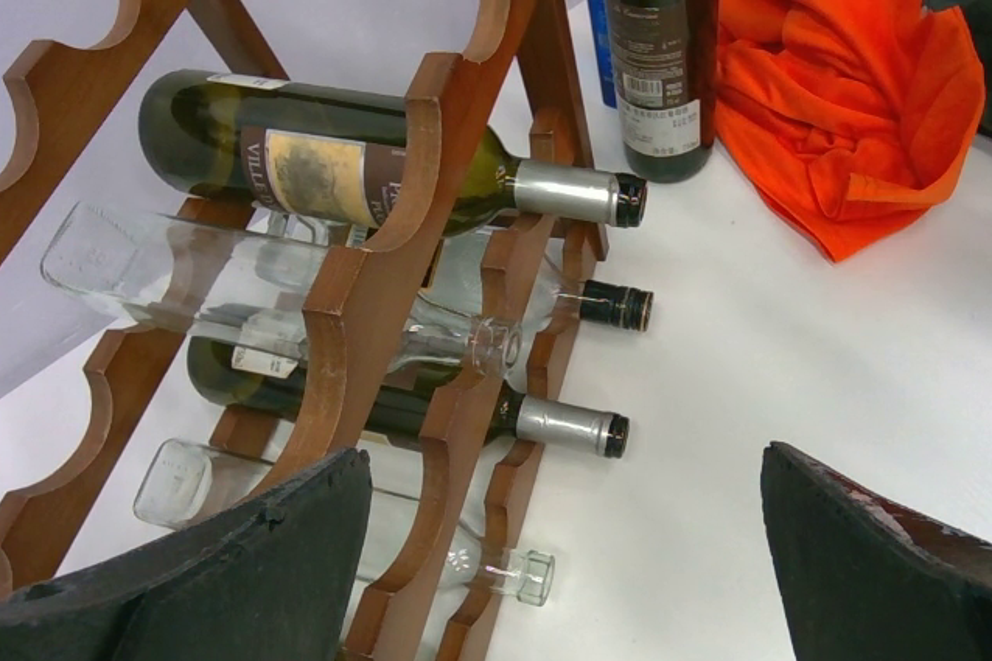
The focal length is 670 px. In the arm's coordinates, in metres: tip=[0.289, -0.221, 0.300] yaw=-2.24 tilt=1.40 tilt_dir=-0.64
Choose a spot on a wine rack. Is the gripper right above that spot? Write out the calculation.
Wine rack: pixel (69, 81)
Spot straight below the gripper: (654, 641)
Offset right in the image ≈ -0.245 m
Offset up in the image ≈ 0.222 m
Image right, in the arm's axes = (cos(yaw), sin(yaw)) = (cos(-2.24), sin(-2.24)) = (-0.620, -0.784)
Image up, in the arm's axes = (-sin(yaw), cos(yaw)) = (0.784, -0.620)
Move = offset right · image right + offset up · image up = -0.245 · (-0.620, -0.784) + 0.222 · (0.784, -0.620) = (0.326, 0.054) m
Goal = tip + move = (0.289, -0.221) + (0.326, 0.054) = (0.615, -0.167) m
Distance to move = √(0.326² + 0.054²) = 0.330 m
Lined up (within 0.02 m)? 0.330 ≥ 0.02, so no
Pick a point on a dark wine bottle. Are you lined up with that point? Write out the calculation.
Dark wine bottle: pixel (683, 84)
Spot straight below the gripper: (654, 641)
Offset right in the image ≈ 0.052 m
Offset up in the image ≈ 0.344 m
Image right, in the arm's axes = (cos(yaw), sin(yaw)) = (cos(-2.24), sin(-2.24)) = (-0.620, -0.784)
Image up, in the arm's axes = (-sin(yaw), cos(yaw)) = (0.784, -0.620)
Move = offset right · image right + offset up · image up = 0.052 · (-0.620, -0.784) + 0.344 · (0.784, -0.620) = (0.237, -0.254) m
Goal = tip + move = (0.289, -0.221) + (0.237, -0.254) = (0.526, -0.475) m
Distance to move = √(0.237² + (-0.254)²) = 0.347 m
Lined up (within 0.02 m)? 0.347 ≥ 0.02, so no
